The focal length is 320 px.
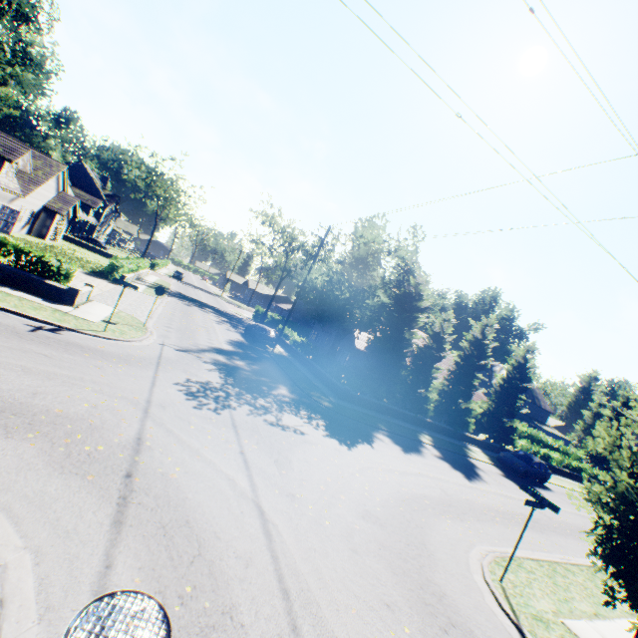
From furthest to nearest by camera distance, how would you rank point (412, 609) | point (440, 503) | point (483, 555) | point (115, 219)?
point (115, 219) > point (440, 503) > point (483, 555) > point (412, 609)

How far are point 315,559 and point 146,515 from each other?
10.7 feet

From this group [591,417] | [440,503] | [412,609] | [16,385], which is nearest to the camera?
[412,609]

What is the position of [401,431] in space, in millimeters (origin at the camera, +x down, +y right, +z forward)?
(7075, 5188, 20125)

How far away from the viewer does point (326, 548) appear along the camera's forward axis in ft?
21.9

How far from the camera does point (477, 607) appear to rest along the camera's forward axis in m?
6.99

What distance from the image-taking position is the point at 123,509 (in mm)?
5371

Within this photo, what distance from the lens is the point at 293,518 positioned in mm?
7141

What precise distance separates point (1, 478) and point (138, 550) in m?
2.44

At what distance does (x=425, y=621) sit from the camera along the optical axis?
595 cm

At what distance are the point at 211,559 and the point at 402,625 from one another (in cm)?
357

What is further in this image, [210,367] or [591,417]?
[591,417]

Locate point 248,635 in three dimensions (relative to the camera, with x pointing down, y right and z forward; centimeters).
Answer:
(430, -95, 433)

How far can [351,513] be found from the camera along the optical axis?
27.6ft

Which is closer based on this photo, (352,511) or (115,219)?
(352,511)

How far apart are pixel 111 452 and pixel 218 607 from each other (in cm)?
381

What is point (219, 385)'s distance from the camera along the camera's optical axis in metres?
13.6

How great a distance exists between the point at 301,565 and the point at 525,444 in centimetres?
3316

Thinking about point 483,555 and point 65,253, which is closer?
point 483,555

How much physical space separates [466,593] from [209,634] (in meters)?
6.13

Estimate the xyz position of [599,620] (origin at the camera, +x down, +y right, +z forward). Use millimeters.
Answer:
(8131, 7567, 8602)

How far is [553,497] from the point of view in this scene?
21.5 metres

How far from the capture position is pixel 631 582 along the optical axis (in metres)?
5.83
